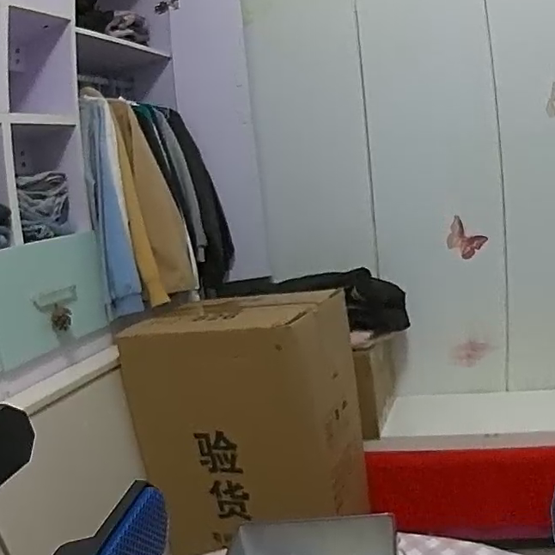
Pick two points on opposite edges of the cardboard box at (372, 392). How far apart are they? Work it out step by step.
Actual size: about 29.3 cm
Edge pixels: (370, 440), (376, 337)
Apparent size = sqrt((376 - 370)^2 + (440 - 337)^2) = 103 px
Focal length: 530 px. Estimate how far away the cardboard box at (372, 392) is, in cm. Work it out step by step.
Distance = focal length * actual size / apparent size = 530 * 29.3 / 103 = 150.8 cm
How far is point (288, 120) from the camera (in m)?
1.60
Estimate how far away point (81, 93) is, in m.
1.17
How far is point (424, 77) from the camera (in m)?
1.48
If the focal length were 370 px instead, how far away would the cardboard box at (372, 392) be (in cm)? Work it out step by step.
Distance = focal length * actual size / apparent size = 370 * 29.3 / 103 = 105.3 cm
